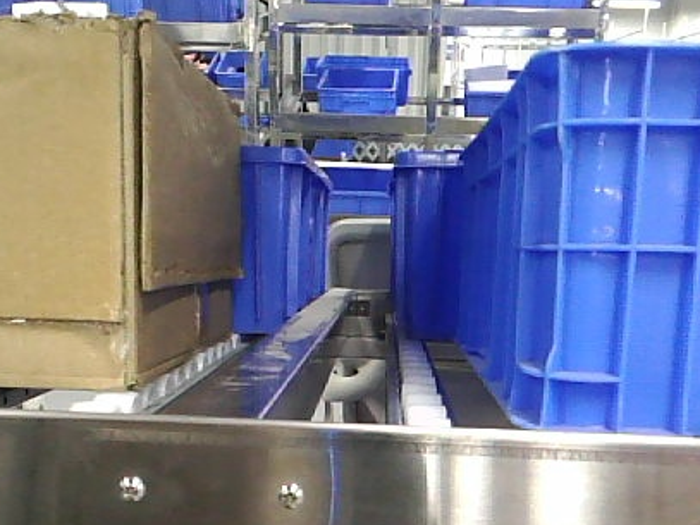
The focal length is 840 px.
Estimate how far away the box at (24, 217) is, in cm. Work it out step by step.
True span ≈ 19.1 cm
Edge pixels: (24, 21), (24, 386)
Span in the image = 386 - 21 = 365 px
Distance = focal length * true span / span in the image = 840 * 19.1 / 365 = 44.0 cm
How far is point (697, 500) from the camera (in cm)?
30.2
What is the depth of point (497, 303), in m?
0.470
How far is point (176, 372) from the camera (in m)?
0.562
